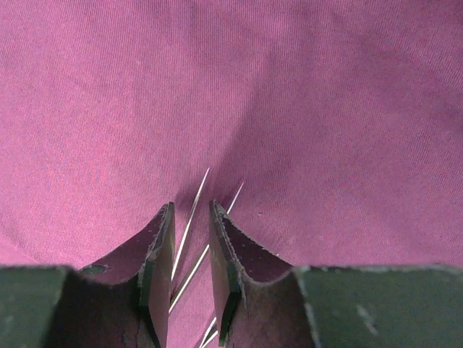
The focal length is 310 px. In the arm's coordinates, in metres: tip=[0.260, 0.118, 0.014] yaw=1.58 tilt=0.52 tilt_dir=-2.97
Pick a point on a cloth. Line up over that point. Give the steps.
Cloth: at (73, 103)
Going straight down, the gripper lands at: (192, 206)
Offset right in the image ≈ -0.053 m
Offset up in the image ≈ 0.049 m
Image right, in the arm's axes = (cos(yaw), sin(yaw)) = (cos(1.58), sin(1.58)) = (-0.009, 1.000)
Image up, in the arm's axes = (-sin(yaw), cos(yaw)) = (-1.000, -0.009)
Move = offset right × image right + offset up × image up = -0.053 × (-0.009, 1.000) + 0.049 × (-1.000, -0.009) = (-0.049, -0.053) m
New position = tip + move = (0.260, 0.118) + (-0.049, -0.053) = (0.211, 0.065) m
Distance to move = √((-0.049)² + (-0.053)²) = 0.072 m
Lined up before moving (within 0.02 m)? 0.072 ≥ 0.02, so no
